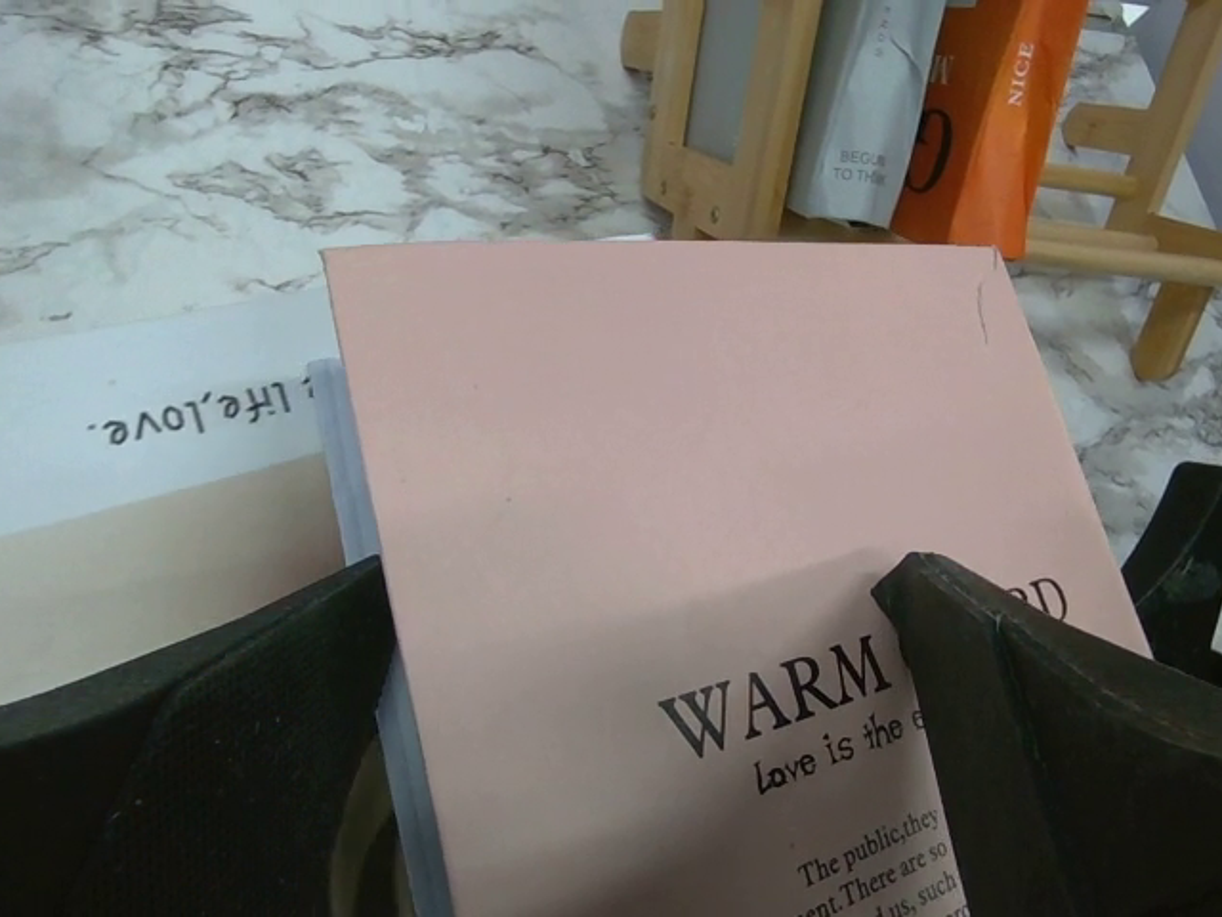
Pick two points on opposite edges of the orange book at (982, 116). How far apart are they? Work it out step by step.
True span ≈ 4.7 cm
Edge pixels: (924, 101), (1048, 133)
Span in the image = sqrt((1048 - 924)^2 + (133 - 101)^2) = 128 px
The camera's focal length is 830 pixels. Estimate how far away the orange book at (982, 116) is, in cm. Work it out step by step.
Depth = focal length * true span / span in the image = 830 * 4.7 / 128 = 30.5 cm
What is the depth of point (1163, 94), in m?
0.531
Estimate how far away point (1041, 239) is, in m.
0.383
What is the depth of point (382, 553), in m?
0.114
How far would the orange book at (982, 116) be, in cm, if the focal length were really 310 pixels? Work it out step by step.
Depth = focal length * true span / span in the image = 310 * 4.7 / 128 = 11.4 cm
